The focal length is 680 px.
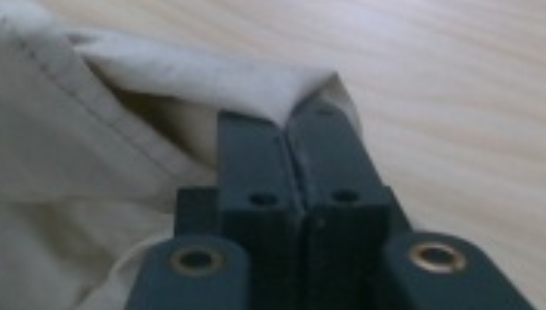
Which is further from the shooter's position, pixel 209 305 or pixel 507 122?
pixel 507 122

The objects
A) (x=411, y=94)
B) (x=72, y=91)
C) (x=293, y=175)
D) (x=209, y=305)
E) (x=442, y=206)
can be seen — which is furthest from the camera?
(x=411, y=94)

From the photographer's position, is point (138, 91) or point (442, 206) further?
point (442, 206)

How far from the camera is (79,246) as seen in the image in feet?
0.851

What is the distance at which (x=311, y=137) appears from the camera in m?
0.095

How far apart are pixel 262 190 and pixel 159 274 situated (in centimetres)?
1.9

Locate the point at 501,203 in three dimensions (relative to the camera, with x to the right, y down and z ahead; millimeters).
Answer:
(80, 16, 247)

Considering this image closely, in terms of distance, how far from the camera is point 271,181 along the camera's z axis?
0.278 feet

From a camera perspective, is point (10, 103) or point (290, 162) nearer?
point (290, 162)

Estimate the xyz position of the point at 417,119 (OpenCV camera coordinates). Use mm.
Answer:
(58, -15, 278)

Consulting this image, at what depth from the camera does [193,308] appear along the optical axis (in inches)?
2.50

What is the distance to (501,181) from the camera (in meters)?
0.253

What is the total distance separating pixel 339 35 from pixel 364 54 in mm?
18

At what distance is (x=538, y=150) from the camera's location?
0.848 feet

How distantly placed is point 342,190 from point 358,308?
0.046 ft

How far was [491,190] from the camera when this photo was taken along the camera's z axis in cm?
25.1

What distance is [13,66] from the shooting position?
0.412ft

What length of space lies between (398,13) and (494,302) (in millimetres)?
268

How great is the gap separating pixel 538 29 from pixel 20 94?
0.783 feet

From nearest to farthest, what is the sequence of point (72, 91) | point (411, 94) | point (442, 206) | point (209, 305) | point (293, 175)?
1. point (209, 305)
2. point (293, 175)
3. point (72, 91)
4. point (442, 206)
5. point (411, 94)

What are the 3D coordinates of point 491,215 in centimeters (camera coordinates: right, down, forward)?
(7.6, 2.1, 24.5)

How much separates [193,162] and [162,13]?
0.748ft

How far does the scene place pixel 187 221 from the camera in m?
0.087
